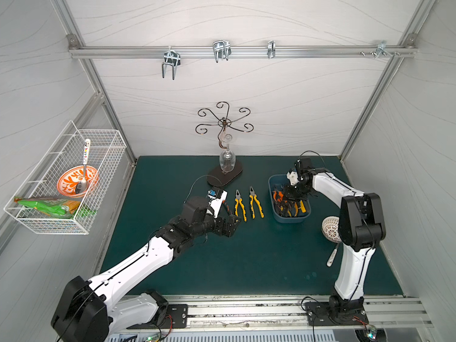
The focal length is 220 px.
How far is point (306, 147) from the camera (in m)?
1.228
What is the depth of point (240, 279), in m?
0.841
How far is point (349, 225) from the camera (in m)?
0.549
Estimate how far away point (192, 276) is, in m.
0.847
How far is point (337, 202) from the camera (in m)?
0.626
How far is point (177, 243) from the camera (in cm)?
56.1
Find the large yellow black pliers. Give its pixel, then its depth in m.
(252, 196), 1.062 m
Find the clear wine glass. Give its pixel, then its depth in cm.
(227, 160), 99.4 cm
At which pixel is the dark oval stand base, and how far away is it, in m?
(215, 177), 1.126 m
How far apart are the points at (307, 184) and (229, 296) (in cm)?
50.0
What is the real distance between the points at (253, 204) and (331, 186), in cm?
44.5
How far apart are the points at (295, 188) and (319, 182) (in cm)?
17.4
